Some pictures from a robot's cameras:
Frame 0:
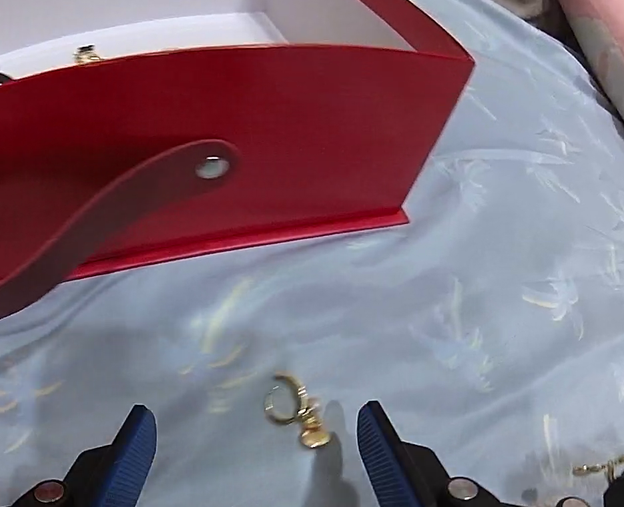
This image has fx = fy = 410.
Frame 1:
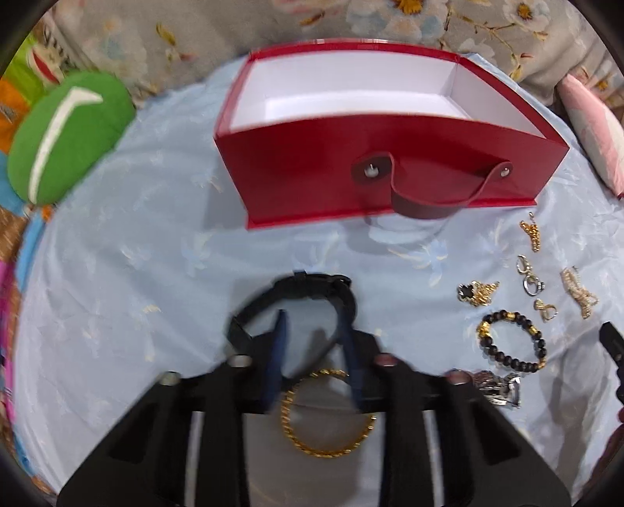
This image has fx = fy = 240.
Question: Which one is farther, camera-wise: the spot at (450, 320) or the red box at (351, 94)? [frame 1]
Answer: The red box at (351, 94).

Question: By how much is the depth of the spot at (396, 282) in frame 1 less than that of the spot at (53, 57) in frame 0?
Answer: 79 millimetres.

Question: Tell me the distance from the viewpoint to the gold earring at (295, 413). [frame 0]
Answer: 137 millimetres.

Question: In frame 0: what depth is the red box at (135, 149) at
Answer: 117 millimetres.

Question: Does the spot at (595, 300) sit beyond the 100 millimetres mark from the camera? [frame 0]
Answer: Yes.

